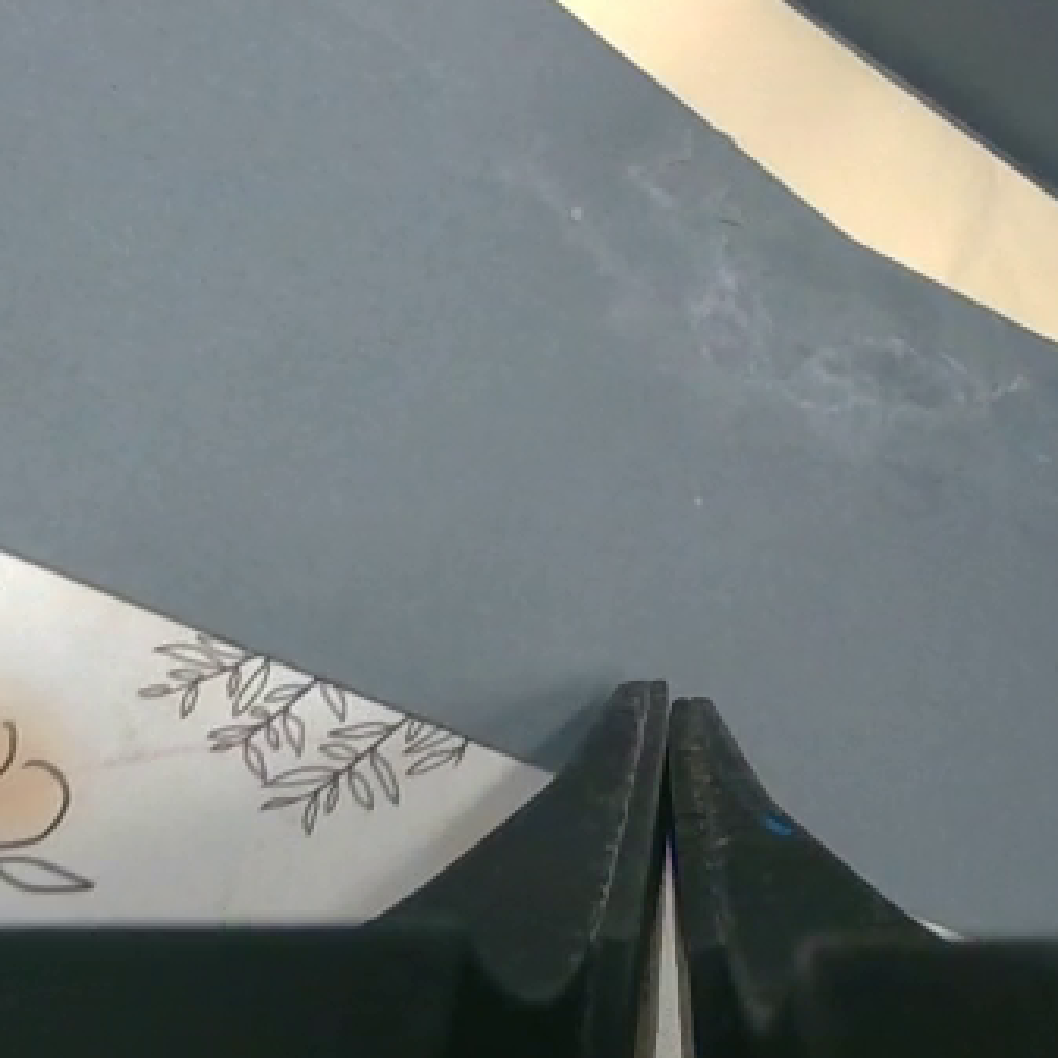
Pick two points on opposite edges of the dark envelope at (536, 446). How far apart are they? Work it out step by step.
Actual span ≈ 8.4 cm
Opposite edges: (429, 713), (674, 104)
Span in the image = √((674 - 429)² + (713 - 104)²) = 656 px
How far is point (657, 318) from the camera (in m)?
0.156
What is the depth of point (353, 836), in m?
0.137
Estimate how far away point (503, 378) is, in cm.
14.7
